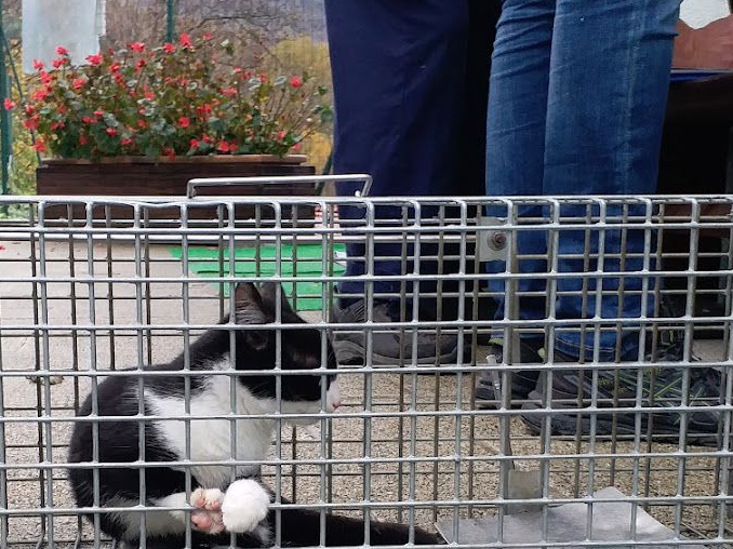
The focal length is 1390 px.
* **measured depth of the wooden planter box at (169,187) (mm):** 3829
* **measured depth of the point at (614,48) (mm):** 1423
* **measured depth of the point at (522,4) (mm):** 1641
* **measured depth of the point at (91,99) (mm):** 3961
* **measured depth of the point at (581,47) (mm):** 1436
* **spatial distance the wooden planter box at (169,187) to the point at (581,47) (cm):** 248
